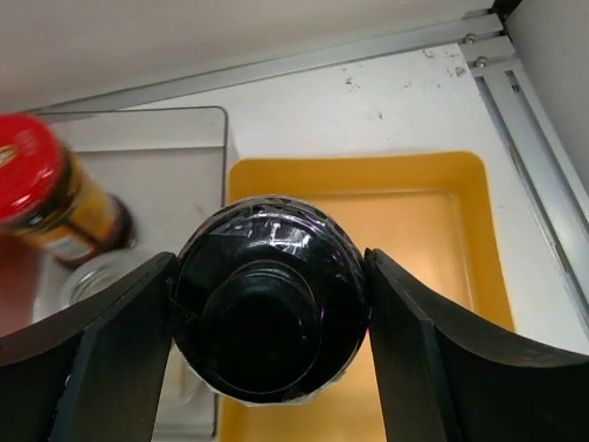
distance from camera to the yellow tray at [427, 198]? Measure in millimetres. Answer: 376 millimetres
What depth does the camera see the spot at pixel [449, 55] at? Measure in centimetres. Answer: 43.3 centimetres
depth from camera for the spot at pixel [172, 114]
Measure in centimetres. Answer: 41.6 centimetres
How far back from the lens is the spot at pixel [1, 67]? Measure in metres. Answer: 0.376 metres
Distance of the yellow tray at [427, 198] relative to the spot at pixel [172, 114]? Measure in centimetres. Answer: 23.6 centimetres
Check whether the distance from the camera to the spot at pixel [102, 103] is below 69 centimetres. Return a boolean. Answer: True
